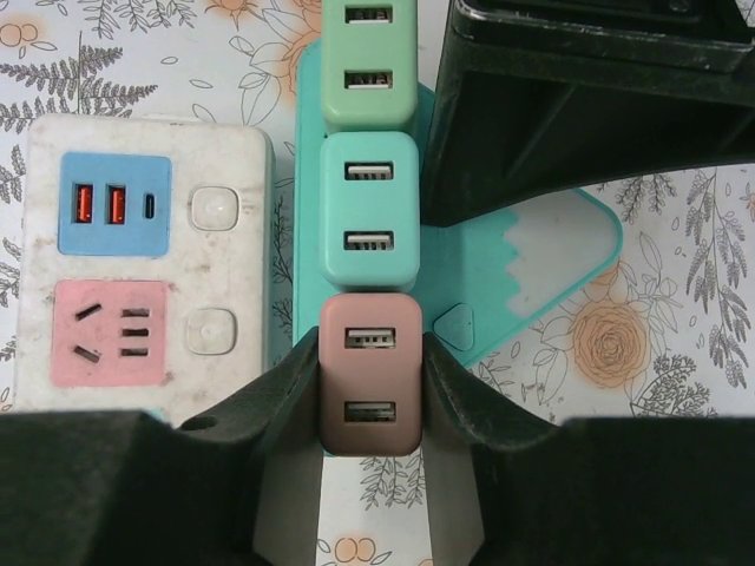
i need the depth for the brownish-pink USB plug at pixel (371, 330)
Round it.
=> Along the camera's viewing axis, the brownish-pink USB plug at pixel (371, 330) is 12 cm out.
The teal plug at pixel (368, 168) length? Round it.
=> From one end to the other, the teal plug at pixel (368, 168) is roughly 4 cm.
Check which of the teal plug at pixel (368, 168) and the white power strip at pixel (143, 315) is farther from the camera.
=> Seen from the camera, of the teal plug at pixel (368, 168) and the white power strip at pixel (143, 315) the further one is the white power strip.
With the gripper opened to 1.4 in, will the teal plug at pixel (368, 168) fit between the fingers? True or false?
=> True
